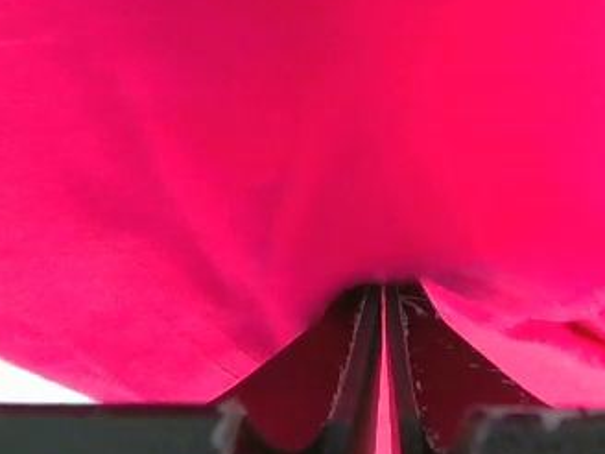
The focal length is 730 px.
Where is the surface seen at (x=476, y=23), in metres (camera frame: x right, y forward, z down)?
(0.028, 0.113, -0.033)

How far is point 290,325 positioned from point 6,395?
2.98 inches

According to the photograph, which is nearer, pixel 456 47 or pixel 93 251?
pixel 456 47

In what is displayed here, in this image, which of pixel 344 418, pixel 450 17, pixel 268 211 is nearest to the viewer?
pixel 344 418

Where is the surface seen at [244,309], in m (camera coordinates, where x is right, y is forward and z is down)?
(-0.012, 0.152, 0.017)

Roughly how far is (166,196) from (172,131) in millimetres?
14

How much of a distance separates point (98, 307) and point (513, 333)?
0.086 m

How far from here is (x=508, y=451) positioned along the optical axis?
0.032m

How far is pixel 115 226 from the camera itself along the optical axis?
0.477 feet

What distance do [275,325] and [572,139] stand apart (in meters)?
0.070

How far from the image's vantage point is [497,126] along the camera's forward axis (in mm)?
123

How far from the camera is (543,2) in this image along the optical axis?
110mm

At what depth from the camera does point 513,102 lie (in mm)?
120

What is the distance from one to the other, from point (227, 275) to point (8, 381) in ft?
0.216

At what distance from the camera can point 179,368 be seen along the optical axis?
164mm

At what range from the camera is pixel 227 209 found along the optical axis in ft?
0.459

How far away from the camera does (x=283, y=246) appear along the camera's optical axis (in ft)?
0.465

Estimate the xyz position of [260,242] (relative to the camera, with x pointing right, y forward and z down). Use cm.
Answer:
(-0.8, 14.2, 0.3)

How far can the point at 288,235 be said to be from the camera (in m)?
0.140

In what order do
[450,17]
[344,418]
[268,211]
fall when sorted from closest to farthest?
[344,418] → [450,17] → [268,211]

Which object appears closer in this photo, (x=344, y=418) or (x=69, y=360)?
(x=344, y=418)

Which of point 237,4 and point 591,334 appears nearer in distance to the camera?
point 237,4

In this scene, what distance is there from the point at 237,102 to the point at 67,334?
0.220 feet
